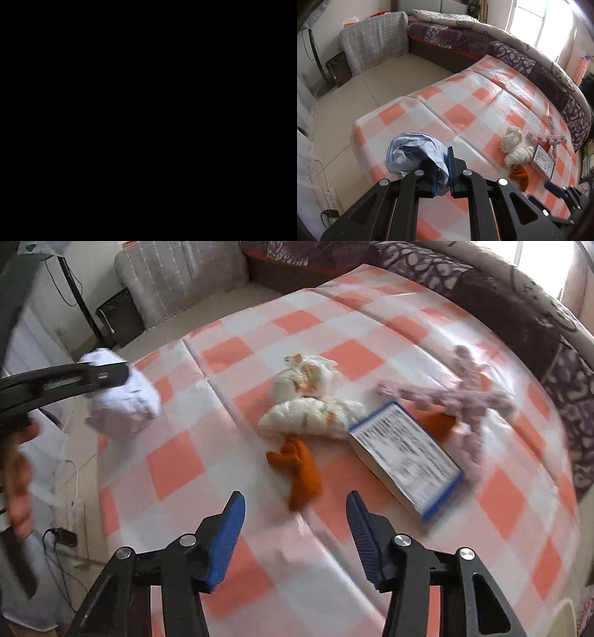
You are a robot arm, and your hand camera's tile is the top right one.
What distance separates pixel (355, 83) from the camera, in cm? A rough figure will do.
72
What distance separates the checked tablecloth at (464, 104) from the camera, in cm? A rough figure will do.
27
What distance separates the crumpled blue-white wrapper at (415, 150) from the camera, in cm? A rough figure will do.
9
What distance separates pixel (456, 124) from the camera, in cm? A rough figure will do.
24
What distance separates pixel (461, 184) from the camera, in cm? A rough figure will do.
7
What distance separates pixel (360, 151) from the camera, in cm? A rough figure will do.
20
